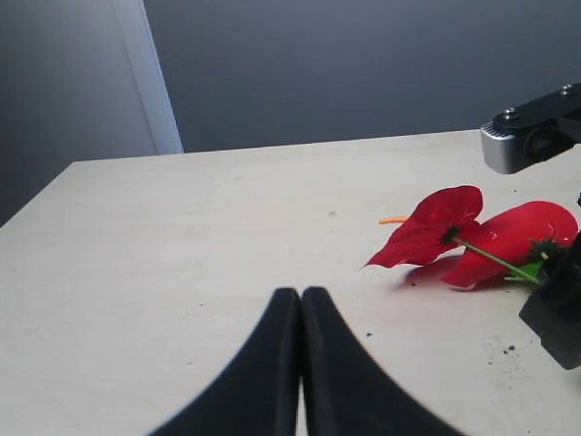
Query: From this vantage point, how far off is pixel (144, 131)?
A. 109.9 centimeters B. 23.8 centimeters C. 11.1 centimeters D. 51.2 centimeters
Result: A
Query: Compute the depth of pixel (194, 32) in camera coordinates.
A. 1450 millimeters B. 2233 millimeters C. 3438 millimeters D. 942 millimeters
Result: D
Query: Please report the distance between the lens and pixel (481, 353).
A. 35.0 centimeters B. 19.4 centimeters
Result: A
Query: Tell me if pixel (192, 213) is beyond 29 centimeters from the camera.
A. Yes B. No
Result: A
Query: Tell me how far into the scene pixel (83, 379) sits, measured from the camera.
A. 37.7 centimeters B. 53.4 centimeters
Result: A
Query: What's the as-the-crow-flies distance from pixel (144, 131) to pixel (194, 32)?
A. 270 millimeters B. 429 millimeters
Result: A
